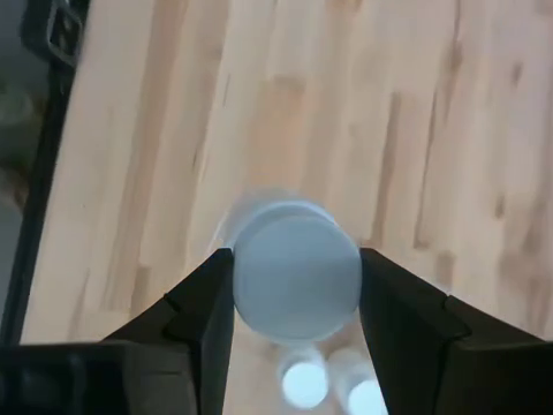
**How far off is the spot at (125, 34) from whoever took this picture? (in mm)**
372 millimeters

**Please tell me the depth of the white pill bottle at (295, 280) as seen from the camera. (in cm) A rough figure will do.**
10 centimeters

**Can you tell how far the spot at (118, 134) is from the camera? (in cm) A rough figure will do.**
36 centimeters

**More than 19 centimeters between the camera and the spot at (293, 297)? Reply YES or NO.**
NO

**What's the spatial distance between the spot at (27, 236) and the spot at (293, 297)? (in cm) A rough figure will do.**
36 centimeters

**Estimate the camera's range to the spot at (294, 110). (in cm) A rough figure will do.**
38 centimeters

